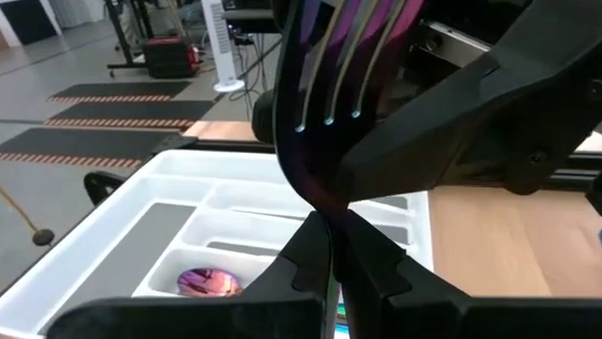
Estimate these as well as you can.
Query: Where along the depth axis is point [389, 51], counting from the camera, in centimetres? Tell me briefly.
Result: The distance from the camera to point [389, 51] is 8.5 centimeters.
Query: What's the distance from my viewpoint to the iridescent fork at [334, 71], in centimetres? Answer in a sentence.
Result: The distance from the camera to the iridescent fork at [334, 71] is 8.1 centimeters.
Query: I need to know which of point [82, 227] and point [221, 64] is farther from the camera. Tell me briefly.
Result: For point [82, 227] versus point [221, 64], the deeper object is point [221, 64].
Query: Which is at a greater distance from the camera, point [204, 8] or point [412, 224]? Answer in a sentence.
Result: In terms of distance to the camera, between point [204, 8] and point [412, 224] the larger belongs to point [204, 8].
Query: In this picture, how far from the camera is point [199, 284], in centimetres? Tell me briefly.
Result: Along the camera's viewing axis, point [199, 284] is 34.1 centimeters out.
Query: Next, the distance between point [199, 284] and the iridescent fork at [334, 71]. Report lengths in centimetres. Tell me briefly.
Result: Straight-line distance, point [199, 284] to the iridescent fork at [334, 71]: 31.4 centimeters.
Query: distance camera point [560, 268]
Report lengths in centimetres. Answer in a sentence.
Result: From where the picture was taken, point [560, 268] is about 34.7 centimeters away.
